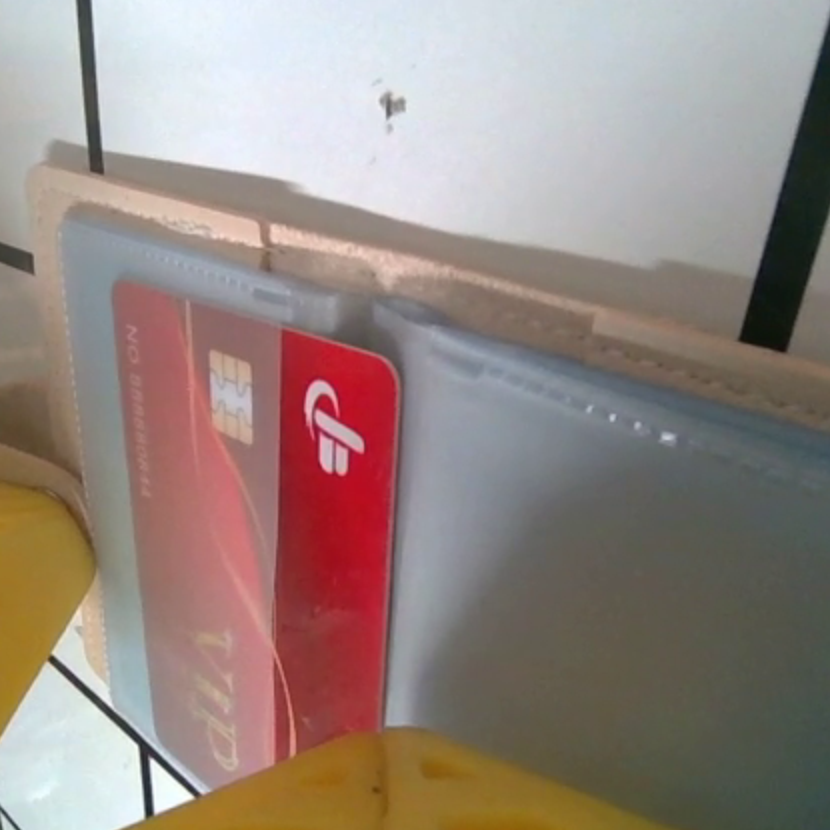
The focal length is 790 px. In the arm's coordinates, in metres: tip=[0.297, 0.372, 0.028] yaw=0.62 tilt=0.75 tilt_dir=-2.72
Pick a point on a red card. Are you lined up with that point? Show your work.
Red card: pixel (231, 573)
Going straight down, the gripper lands at: (421, 745)
Offset right in the picture ≈ -0.035 m
Offset up in the picture ≈ 0.014 m
Picture right, in the arm's axes = (cos(yaw), sin(yaw)) = (cos(0.62), sin(0.62)) = (0.814, 0.581)
Picture up, in the arm's axes = (-sin(yaw), cos(yaw)) = (-0.581, 0.814)
Move = offset right × picture right + offset up × picture up = -0.035 × (0.814, 0.581) + 0.014 × (-0.581, 0.814) = (-0.037, -0.009) m
Target = tip + move = (0.297, 0.372) + (-0.037, -0.009) = (0.260, 0.363) m
Distance to move = √((-0.037)² + (-0.009)²) = 0.038 m
Lined up (within 0.02 m)? 0.038 ≥ 0.02, so no
